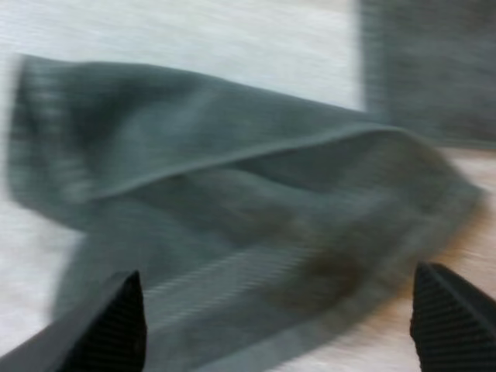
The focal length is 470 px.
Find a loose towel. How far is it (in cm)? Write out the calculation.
Position in the image: (232, 208)
Opposite edges: (18, 202), (434, 253)
Size in pixels = sqrt((434 - 18)**2 + (253 - 202)**2) = 419 px
Real size ~ 28.5 cm
Depth = focal length * real size / size in pixels = 470 * 28.5 / 419 = 32.0 cm
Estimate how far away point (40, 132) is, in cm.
34.6
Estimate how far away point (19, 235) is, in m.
0.336
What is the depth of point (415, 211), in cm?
29.5
